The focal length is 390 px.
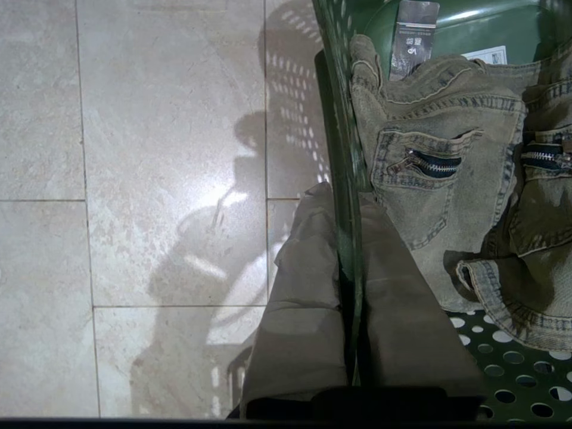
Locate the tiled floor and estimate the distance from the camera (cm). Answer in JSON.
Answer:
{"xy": [91, 208], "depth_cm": 77.2}

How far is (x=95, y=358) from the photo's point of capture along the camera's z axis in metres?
0.80

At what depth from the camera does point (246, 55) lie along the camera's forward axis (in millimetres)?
739

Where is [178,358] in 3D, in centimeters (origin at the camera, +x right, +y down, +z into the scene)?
(-21.9, 29.3, 78.8)

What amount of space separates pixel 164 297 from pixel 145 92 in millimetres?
401

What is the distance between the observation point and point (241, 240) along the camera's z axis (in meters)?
0.77

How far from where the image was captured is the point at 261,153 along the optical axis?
75.2 cm

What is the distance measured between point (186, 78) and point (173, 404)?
655 millimetres

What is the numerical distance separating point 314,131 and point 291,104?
0.07m

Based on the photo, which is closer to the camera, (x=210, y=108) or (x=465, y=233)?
(x=465, y=233)

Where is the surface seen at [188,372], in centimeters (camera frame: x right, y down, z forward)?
(-19.9, 32.3, 78.9)

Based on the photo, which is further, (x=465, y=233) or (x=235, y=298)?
(x=235, y=298)

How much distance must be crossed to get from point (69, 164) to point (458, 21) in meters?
0.71

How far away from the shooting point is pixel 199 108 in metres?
0.75

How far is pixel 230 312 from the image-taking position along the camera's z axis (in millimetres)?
776

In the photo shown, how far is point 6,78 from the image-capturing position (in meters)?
0.75

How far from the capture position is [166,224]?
0.77 m
